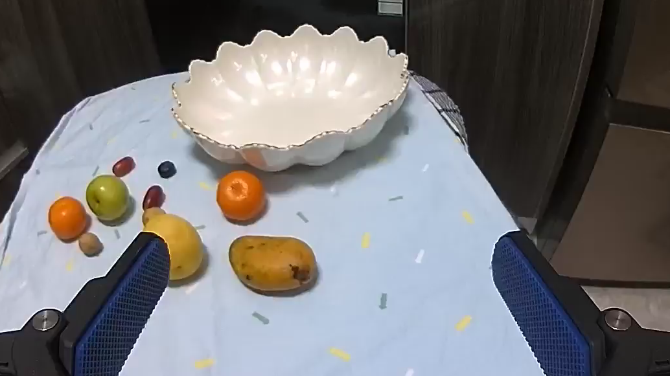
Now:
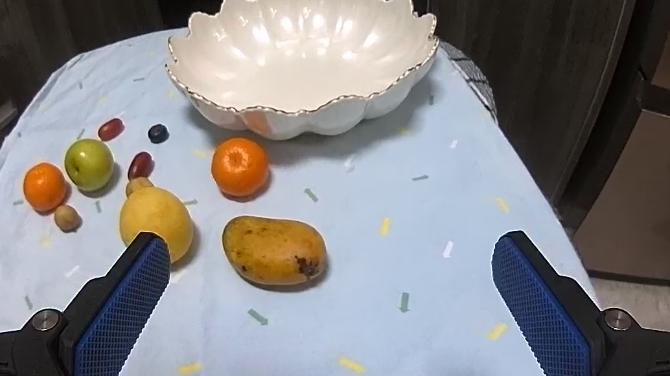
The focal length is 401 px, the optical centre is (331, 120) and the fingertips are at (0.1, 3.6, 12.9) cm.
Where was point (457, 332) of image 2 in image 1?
[431, 324]
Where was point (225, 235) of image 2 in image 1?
[231, 252]
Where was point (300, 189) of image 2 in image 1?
[293, 212]
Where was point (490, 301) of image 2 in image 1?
[463, 298]
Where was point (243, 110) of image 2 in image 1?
[241, 147]
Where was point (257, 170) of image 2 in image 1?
[256, 197]
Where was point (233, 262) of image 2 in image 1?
[238, 273]
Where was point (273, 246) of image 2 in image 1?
[271, 257]
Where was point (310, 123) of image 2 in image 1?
[299, 156]
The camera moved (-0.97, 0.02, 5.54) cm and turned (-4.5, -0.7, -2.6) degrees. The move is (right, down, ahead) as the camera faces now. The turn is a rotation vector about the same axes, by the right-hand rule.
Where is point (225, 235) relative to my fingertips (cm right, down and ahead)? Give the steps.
Same point in image 1: (231, 252)
Lens distortion: too large to triangulate
Depth ≈ 25.9 cm
Right of the camera ≈ -7.2 cm
Down from the camera ≈ 7.9 cm
Offset = (right, down, depth) − fingertips = (-7.2, 7.9, 25.9) − (0.1, 3.6, 12.9) = (-7.3, 4.3, 13.0) cm
If I closed now, would that point be between the fingertips? no
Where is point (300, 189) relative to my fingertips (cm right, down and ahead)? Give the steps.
Same point in image 1: (293, 212)
Lens distortion: too large to triangulate
Depth ≈ 32.2 cm
Right of the camera ≈ -2.5 cm
Down from the camera ≈ 5.7 cm
Offset = (right, down, depth) − fingertips = (-2.5, 5.7, 32.2) − (0.1, 3.6, 12.9) = (-2.6, 2.1, 19.3) cm
If I closed now, would that point be between the fingertips? no
